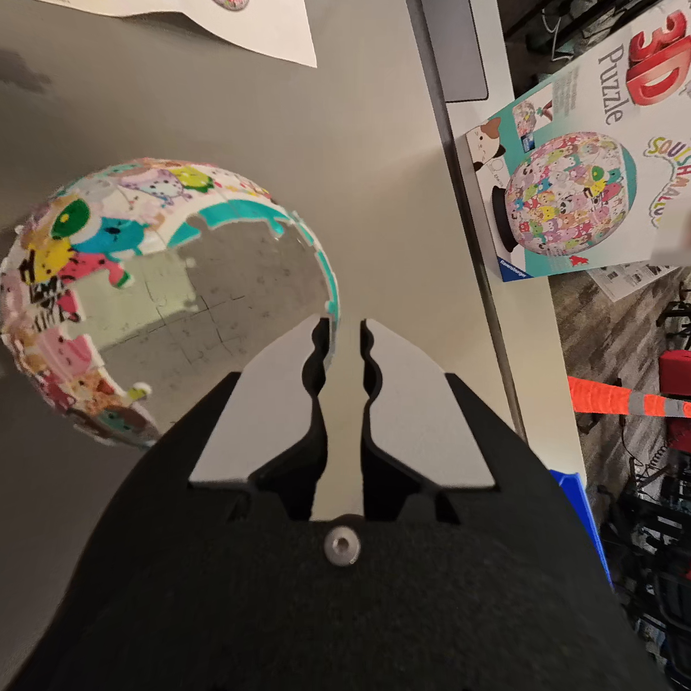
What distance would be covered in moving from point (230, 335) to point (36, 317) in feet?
0.168

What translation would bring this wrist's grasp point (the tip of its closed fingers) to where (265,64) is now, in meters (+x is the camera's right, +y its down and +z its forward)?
(-0.061, -0.206, 0.080)

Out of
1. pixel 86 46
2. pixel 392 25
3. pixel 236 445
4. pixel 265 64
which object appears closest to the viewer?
pixel 236 445

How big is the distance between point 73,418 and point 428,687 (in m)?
0.118

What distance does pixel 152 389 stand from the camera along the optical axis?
9.2 centimetres

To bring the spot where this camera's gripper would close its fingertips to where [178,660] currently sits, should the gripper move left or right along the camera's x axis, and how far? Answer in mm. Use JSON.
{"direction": "left", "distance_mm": 21}

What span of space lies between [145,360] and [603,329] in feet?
10.063

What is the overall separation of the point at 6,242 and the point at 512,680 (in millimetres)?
252

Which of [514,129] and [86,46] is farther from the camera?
[514,129]

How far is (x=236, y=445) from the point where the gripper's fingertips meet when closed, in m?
0.085

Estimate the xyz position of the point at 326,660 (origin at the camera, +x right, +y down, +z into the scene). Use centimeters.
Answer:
(-0.2, 4.1, 3.8)

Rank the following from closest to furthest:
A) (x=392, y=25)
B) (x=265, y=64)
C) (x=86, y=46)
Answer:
(x=86, y=46) < (x=265, y=64) < (x=392, y=25)

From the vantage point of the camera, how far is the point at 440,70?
32.4 cm

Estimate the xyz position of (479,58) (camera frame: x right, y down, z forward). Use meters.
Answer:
(0.166, -0.356, 0.359)

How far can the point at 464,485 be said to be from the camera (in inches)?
2.46

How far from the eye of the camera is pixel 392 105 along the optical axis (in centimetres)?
29.0

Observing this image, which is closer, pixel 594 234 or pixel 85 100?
pixel 85 100

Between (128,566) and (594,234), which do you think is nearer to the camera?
(128,566)

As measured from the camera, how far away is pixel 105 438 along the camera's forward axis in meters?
0.104

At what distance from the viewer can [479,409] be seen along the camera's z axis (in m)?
0.081

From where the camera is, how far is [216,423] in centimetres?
7.5

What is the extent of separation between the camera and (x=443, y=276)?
1.106 ft

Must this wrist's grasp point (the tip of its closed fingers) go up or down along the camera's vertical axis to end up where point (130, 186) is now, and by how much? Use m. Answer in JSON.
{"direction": "up", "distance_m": 0.037}

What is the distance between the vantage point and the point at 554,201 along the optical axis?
31.5 centimetres

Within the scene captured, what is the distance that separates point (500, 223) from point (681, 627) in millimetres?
3153

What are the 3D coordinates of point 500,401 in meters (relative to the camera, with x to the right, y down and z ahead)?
(0.216, 0.079, 0.405)

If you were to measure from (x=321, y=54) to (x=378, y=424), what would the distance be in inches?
12.59
